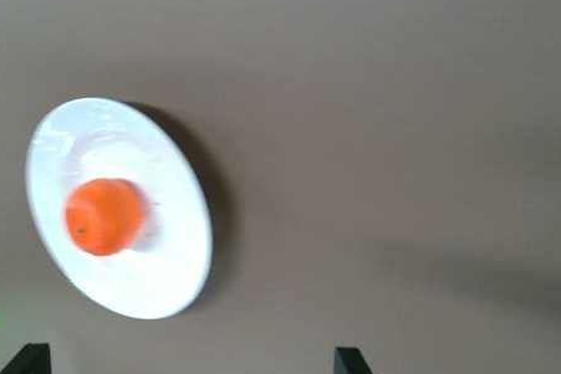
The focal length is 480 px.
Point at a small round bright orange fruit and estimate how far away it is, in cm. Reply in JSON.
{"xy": [105, 211], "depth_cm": 43.4}
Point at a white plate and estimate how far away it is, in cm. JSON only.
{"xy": [91, 138], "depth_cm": 47.0}
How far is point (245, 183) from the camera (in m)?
0.417
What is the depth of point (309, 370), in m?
0.444
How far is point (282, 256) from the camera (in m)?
0.421
